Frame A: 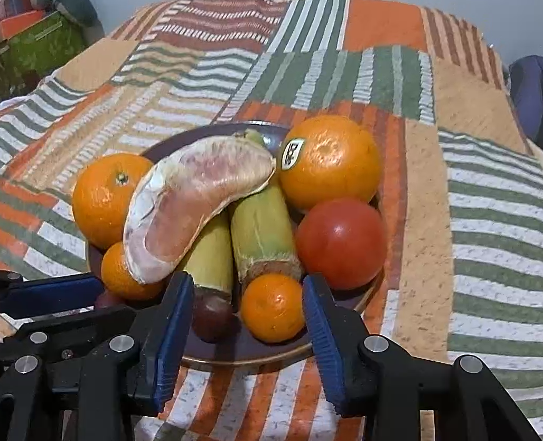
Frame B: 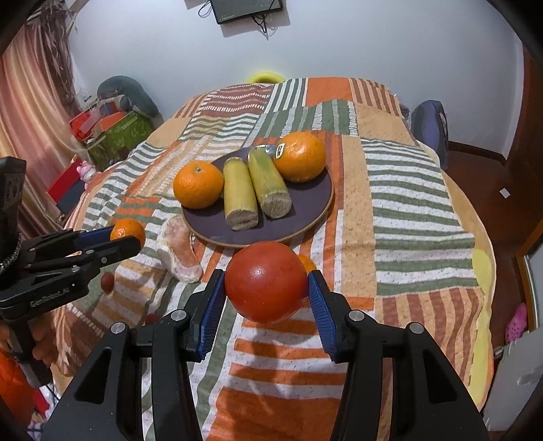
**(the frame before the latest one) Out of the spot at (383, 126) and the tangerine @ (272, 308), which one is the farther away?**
the spot at (383, 126)

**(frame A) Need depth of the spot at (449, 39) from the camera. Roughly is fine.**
35 centimeters

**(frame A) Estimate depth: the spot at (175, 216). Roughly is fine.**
16 centimeters

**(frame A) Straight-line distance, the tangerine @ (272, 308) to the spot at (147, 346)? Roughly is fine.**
8 centimeters

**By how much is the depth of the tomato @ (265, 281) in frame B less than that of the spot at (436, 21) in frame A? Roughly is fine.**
27 centimeters

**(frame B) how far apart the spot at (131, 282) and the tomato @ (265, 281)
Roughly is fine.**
20 centimeters

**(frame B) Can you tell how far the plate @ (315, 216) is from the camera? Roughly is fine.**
21 centimeters

